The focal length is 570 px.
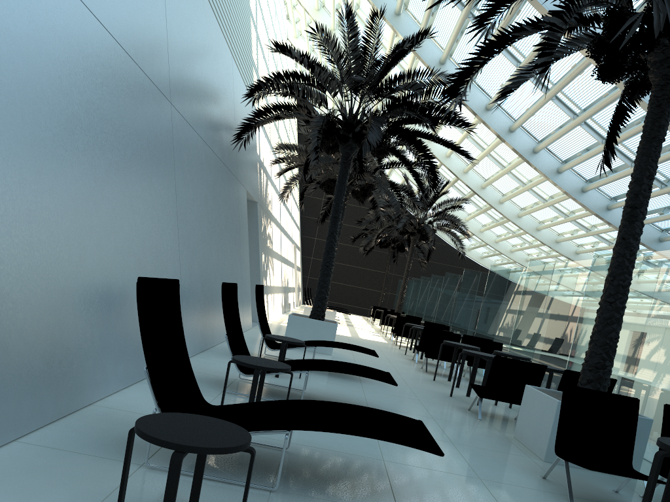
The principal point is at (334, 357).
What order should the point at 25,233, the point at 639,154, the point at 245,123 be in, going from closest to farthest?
the point at 25,233
the point at 639,154
the point at 245,123

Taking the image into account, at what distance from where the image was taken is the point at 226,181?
431 inches

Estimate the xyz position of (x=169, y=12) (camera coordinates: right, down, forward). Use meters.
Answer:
(-2.11, -4.39, 7.25)

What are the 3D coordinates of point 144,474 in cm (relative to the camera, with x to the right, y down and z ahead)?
(-114, 71, 343)

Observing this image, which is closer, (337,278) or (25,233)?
(25,233)

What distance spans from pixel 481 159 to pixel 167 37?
15.9 metres

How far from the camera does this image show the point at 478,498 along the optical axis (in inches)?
167

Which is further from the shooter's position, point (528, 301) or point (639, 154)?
point (528, 301)

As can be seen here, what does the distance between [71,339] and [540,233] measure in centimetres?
2238

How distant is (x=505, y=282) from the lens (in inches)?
554

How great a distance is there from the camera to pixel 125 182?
5561 millimetres

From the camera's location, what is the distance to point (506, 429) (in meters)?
7.19

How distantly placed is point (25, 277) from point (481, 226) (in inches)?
1106

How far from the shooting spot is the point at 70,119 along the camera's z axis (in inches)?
174

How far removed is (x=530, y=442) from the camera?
6.28 meters

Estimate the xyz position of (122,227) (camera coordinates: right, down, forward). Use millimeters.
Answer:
(-2033, -1235, 5444)

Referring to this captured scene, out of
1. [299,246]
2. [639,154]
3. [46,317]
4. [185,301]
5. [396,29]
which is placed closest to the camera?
[46,317]

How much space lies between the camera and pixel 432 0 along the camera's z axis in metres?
14.6

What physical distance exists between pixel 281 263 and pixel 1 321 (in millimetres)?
18745

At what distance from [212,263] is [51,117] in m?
5.35

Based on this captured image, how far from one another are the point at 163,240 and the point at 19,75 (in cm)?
308

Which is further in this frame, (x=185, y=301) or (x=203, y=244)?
(x=203, y=244)

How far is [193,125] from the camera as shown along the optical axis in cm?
839
